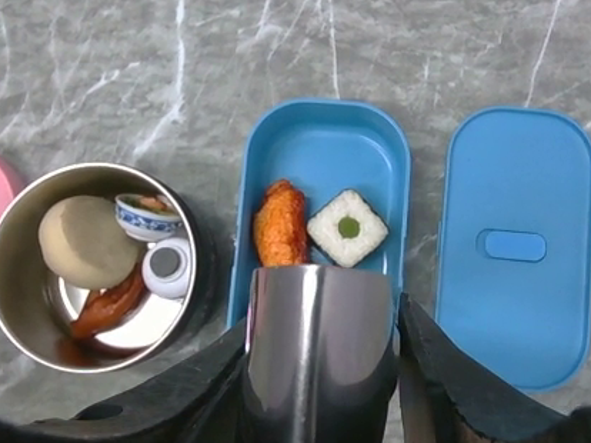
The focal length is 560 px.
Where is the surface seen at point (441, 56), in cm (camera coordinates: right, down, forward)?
(10.3, -11.6, 39.2)

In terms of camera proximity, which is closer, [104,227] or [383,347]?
[383,347]

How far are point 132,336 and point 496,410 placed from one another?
0.329 meters

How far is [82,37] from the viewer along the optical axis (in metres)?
0.419

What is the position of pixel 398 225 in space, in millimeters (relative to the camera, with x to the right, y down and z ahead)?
(64, 2, 344)

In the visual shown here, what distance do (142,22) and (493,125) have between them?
0.844 feet

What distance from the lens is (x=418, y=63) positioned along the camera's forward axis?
39.2cm

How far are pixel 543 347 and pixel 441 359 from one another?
288 millimetres

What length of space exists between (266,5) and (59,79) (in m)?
0.154

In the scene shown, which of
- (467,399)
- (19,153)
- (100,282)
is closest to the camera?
(467,399)

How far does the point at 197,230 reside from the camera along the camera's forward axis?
0.332 metres

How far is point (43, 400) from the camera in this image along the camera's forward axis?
1.254 ft

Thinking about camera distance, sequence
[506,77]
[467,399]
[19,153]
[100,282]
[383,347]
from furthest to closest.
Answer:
[19,153] > [506,77] > [100,282] > [383,347] > [467,399]

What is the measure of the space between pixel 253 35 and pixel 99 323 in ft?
0.724

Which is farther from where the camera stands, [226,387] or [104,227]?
[104,227]

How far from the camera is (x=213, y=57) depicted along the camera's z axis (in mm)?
408

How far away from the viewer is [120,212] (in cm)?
35.2

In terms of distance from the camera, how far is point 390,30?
398 millimetres

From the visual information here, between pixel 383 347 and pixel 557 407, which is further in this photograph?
pixel 557 407

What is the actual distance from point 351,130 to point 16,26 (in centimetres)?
25.1

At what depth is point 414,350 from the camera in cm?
10.5

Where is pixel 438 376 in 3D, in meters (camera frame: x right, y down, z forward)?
(0.024, 0.025, 0.089)

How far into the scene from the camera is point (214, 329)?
377 millimetres
